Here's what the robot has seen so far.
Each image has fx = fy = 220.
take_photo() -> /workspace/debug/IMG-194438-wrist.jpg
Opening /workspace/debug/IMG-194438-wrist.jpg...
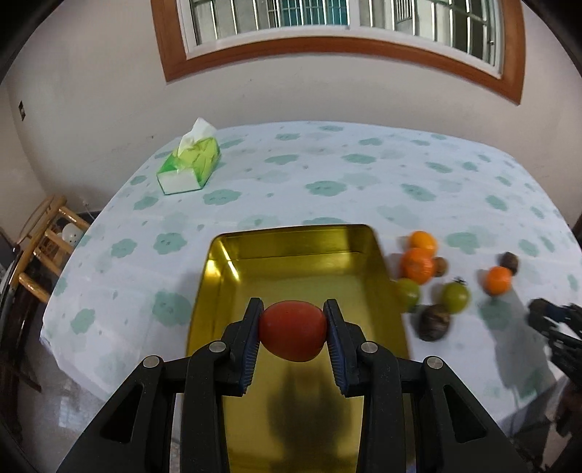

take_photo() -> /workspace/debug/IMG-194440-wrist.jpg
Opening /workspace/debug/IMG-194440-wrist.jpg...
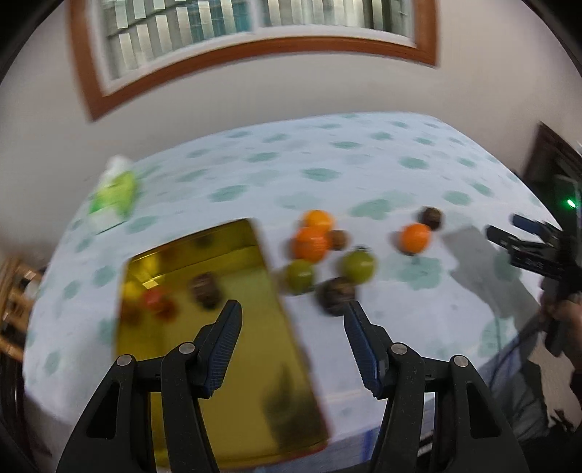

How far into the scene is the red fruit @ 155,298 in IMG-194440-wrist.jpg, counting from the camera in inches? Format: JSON {"answer_in": 8.4}
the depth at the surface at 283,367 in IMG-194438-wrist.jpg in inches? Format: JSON {"answer_in": 7.3}
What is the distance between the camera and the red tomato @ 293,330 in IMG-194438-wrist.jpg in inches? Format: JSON {"answer_in": 3.9}
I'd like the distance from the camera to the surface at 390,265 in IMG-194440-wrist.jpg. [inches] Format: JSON {"answer_in": 9.7}
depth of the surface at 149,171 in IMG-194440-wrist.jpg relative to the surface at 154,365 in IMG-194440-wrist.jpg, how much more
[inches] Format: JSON {"answer_in": 16.5}
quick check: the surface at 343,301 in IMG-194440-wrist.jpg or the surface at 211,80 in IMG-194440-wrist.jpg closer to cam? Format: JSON {"answer": "surface at 343,301 in IMG-194440-wrist.jpg"}
